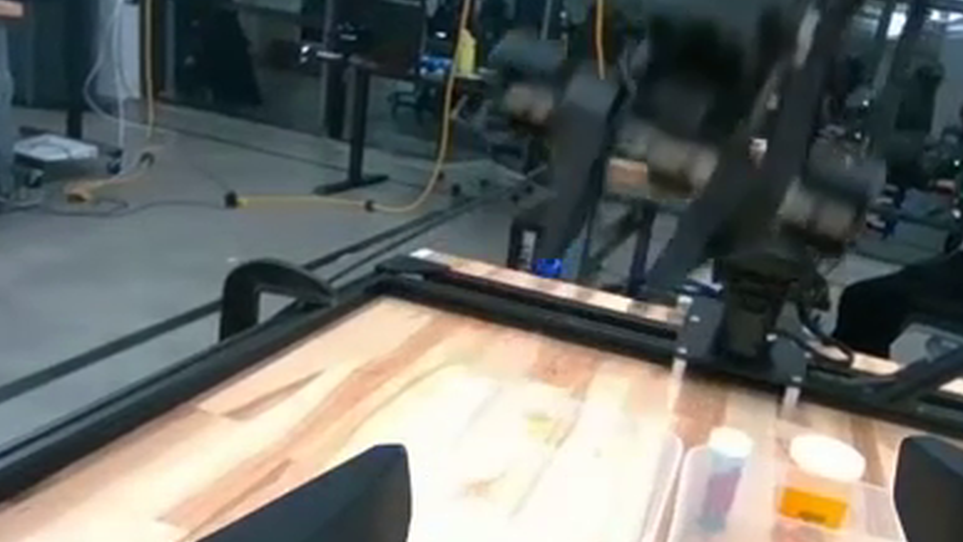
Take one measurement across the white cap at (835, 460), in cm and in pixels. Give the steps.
Physical size ≈ 4.8 cm
Edge pixels: (790, 445), (865, 471)
Apparent size = √((865 − 790)² + (471 − 445)²) = 79 px
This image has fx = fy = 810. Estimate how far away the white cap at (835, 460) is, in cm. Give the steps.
Distance from the camera = focal length × physical size ÷ apparent size = 810 × 4.8 ÷ 79 = 49.2 cm
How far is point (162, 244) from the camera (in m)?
3.345
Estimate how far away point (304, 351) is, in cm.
66.3
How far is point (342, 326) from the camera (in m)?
0.730
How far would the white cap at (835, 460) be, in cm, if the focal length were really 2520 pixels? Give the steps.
Distance from the camera = focal length × physical size ÷ apparent size = 2520 × 4.8 ÷ 79 = 153.1 cm
